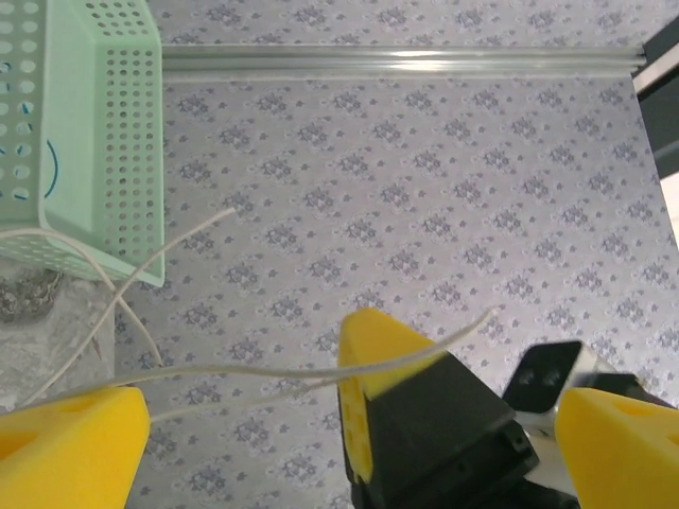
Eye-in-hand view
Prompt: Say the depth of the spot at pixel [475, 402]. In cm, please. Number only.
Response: 14.9

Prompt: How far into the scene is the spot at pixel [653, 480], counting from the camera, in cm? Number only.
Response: 6.6

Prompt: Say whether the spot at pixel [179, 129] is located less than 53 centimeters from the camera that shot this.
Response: No.

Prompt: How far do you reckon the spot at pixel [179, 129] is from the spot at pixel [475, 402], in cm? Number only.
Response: 66.9

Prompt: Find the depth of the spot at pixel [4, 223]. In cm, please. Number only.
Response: 24.7

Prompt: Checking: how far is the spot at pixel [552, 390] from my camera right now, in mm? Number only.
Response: 190

